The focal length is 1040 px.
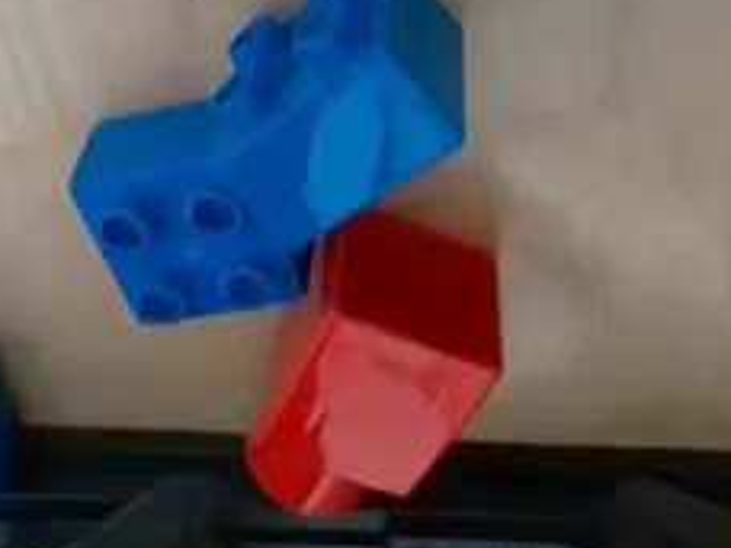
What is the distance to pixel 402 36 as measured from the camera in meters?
0.144

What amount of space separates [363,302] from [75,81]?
0.062 meters

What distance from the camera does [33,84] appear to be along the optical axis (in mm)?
178

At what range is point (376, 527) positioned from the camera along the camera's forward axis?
0.222 m

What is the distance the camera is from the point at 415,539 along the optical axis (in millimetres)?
214

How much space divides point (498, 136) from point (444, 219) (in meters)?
0.020

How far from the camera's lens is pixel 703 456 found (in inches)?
8.94

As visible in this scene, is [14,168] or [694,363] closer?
[14,168]

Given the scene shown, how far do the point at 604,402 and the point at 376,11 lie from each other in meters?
0.112

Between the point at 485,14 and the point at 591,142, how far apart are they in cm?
3.0

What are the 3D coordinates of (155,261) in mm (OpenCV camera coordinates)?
(-36, -2, 174)

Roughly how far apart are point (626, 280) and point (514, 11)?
2.36 inches

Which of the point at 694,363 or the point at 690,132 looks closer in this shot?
the point at 690,132

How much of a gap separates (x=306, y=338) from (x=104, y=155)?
1.80 inches

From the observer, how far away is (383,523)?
8.69 inches

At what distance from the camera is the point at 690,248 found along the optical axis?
0.193 metres

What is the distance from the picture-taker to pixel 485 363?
0.173 metres

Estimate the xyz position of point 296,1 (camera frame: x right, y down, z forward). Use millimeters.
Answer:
(-11, -42, 166)

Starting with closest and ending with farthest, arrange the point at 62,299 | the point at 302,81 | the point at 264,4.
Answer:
the point at 302,81, the point at 264,4, the point at 62,299

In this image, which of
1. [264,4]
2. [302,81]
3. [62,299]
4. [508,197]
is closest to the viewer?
[302,81]

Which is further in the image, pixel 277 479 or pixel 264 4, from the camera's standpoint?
pixel 277 479

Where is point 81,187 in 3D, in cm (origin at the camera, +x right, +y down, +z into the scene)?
(-4.6, -1.4, 16.6)

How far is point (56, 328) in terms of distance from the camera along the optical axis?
0.216 m
